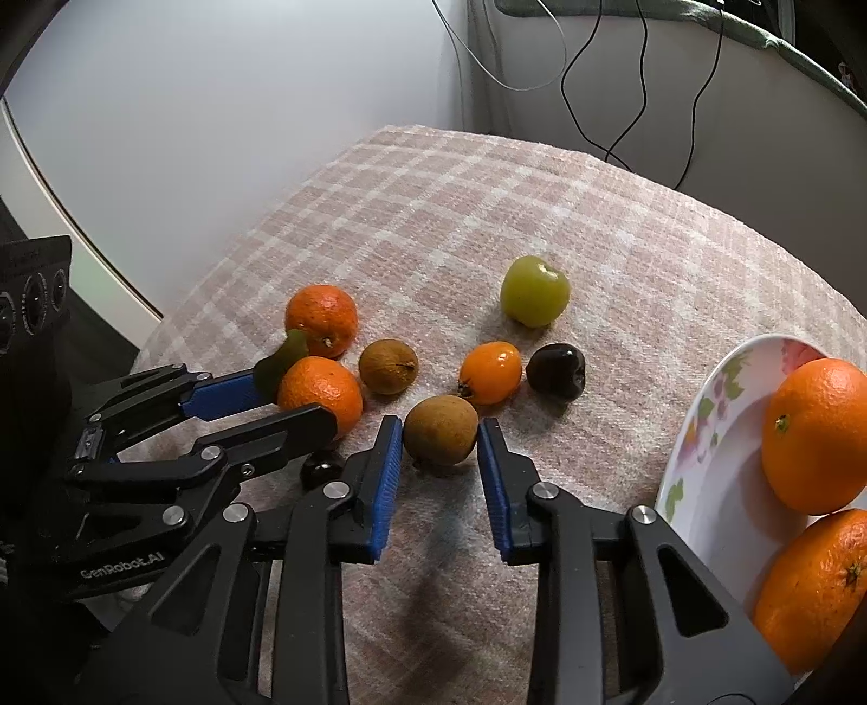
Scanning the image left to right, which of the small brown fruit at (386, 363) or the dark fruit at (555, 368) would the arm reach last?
the dark fruit

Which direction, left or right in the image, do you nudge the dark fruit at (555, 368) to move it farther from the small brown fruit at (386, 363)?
right

